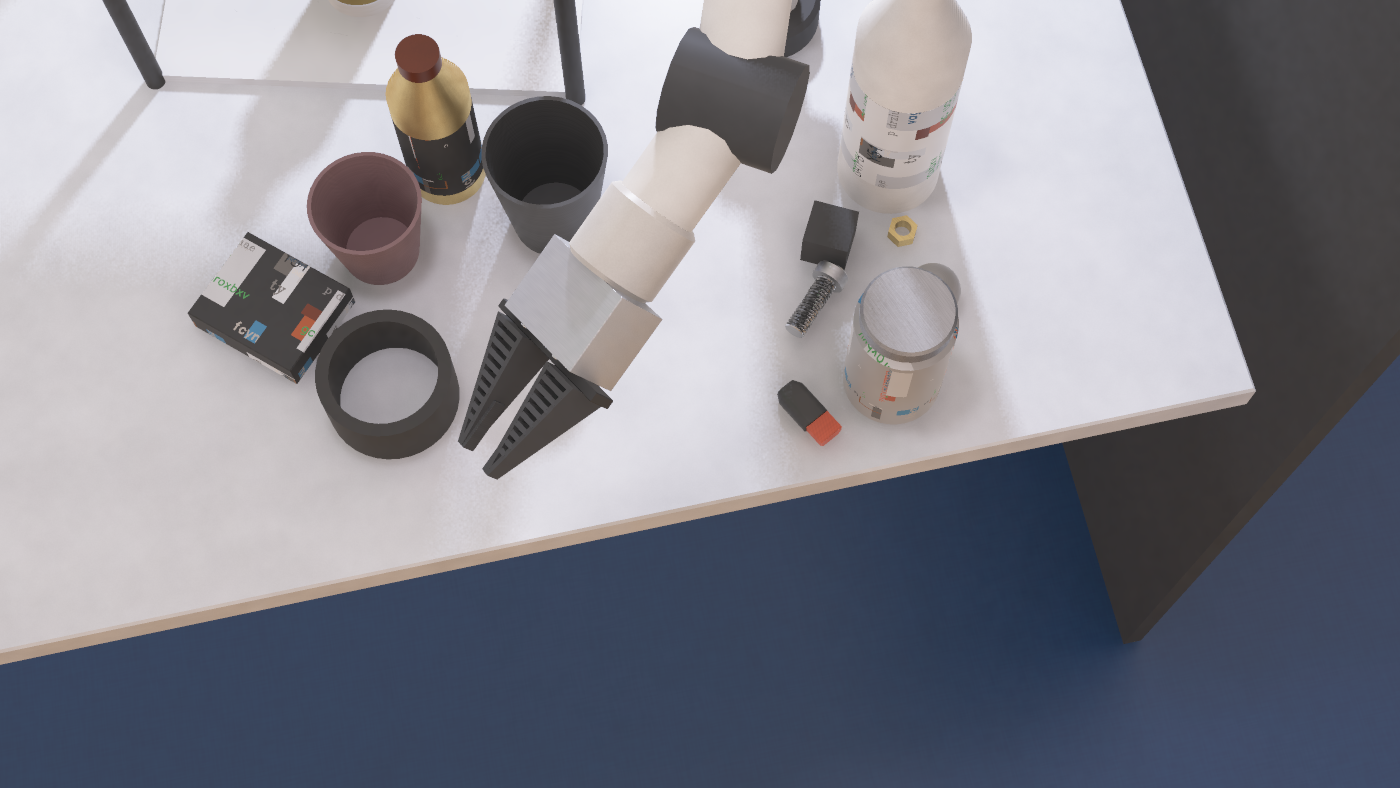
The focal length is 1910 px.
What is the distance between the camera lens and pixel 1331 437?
2188 mm

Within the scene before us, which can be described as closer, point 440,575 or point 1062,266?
point 1062,266

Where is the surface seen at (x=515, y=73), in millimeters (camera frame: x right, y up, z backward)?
(-140, 243, -1449)

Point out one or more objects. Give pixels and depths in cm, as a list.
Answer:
- cube [829, 234]: 137.3 cm
- nut [902, 223]: 140.7 cm

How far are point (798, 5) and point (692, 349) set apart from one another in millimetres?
280

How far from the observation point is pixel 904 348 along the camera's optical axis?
48.76 inches

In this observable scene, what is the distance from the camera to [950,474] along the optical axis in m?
2.172

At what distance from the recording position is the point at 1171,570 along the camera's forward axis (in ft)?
6.153

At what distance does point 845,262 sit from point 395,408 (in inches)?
13.38

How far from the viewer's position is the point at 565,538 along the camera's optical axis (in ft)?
4.382

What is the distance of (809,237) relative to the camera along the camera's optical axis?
54.02 inches

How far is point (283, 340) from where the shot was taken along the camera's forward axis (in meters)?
1.351

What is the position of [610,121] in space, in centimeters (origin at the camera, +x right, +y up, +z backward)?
(-6.8, 20.6, -144.4)

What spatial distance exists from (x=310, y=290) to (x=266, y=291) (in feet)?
0.103

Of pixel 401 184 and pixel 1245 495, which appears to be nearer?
pixel 401 184

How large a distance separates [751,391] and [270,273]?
1.164 feet

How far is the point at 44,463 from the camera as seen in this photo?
4.414 feet
